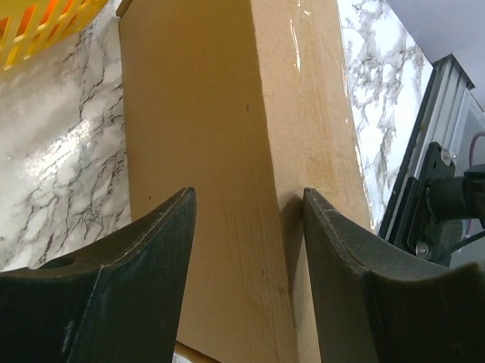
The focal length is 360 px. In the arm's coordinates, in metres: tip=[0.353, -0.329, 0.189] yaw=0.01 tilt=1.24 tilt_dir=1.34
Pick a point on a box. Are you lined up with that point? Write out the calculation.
Box: pixel (238, 109)
Where the gripper would land if it went straight down: (247, 196)
Gap right in the picture ≈ -0.005 m
Gap up in the picture ≈ 0.039 m
Picture right, in the arm's axes = (cos(yaw), sin(yaw)) = (cos(0.01), sin(0.01)) = (1.000, 0.010)
Picture up, in the arm's axes = (-sin(yaw), cos(yaw)) = (-0.010, 1.000)
Move = gap right × picture right + gap up × picture up = -0.005 × (1.000, 0.010) + 0.039 × (-0.010, 1.000) = (-0.005, 0.039) m
Target = tip + move = (0.353, -0.329) + (-0.005, 0.039) = (0.348, -0.290) m
Distance to move = √((-0.005)² + 0.039²) = 0.039 m
Lined up (within 0.02 m)? 0.039 ≥ 0.02, so no
